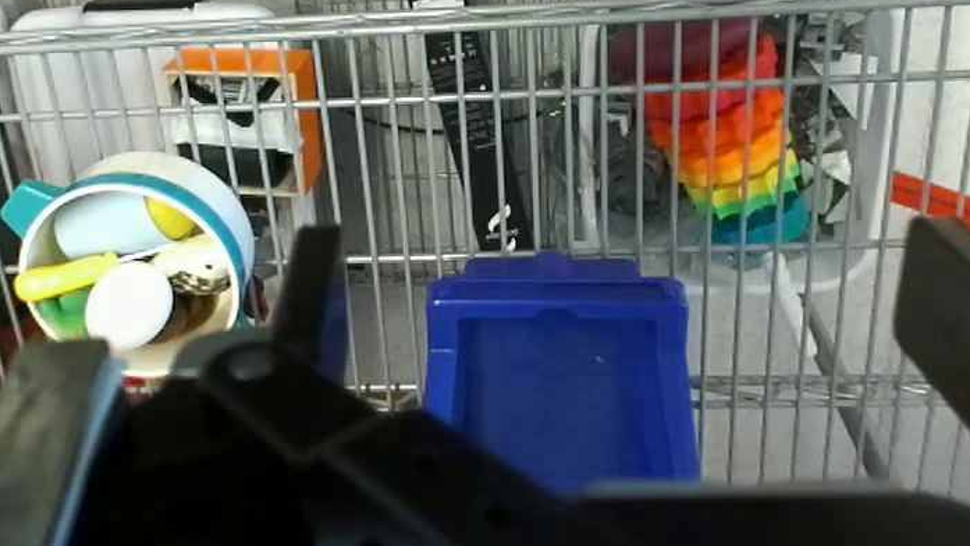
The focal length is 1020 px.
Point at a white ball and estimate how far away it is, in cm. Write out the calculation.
Position in the image: (131, 294)
Edge pixels: (97, 284), (162, 329)
Size in pixels = sqrt((162 - 97)**2 + (329 - 284)**2) = 79 px
Actual size ~ 4.3 cm
Distance = focal length * actual size / size in pixels = 1020 * 4.3 / 79 = 55.5 cm
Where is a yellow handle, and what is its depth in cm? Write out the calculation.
Position in the image: (50, 280)
Edge pixels: (14, 289), (113, 267)
Size in pixels = sqrt((113 - 14)**2 + (289 - 267)**2) = 101 px
Actual size ~ 5.5 cm
Distance = focal length * actual size / size in pixels = 1020 * 5.5 / 101 = 55.5 cm
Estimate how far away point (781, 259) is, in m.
1.017
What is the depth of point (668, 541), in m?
0.089
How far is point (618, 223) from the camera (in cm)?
111.4
